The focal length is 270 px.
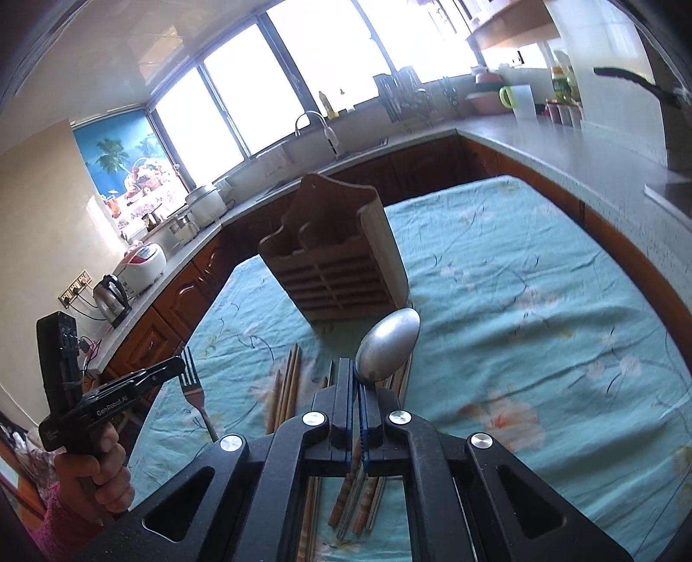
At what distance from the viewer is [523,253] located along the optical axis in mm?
301

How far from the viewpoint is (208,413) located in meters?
0.32

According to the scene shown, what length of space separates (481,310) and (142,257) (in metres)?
1.44

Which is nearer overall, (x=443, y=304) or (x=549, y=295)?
(x=549, y=295)

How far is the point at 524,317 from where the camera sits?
0.23 m

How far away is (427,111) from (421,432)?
1658 mm

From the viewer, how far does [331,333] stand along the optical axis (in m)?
0.35

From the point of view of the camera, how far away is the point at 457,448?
2.64 inches

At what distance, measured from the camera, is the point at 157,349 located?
0.93 meters

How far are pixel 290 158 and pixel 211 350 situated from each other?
1642 mm

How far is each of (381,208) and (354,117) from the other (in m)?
1.55

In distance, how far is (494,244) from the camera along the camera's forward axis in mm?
342

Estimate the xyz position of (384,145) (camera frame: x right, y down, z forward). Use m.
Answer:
(0.165, -0.750, 1.165)

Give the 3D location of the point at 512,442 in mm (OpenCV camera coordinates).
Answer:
(123, 112, 154)

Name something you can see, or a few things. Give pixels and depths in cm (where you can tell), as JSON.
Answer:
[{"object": "fork", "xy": [193, 389]}, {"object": "metal spoon", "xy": [388, 344], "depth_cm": 10.3}]

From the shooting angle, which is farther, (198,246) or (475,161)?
(198,246)

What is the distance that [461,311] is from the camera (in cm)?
28.0

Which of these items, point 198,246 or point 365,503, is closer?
point 365,503
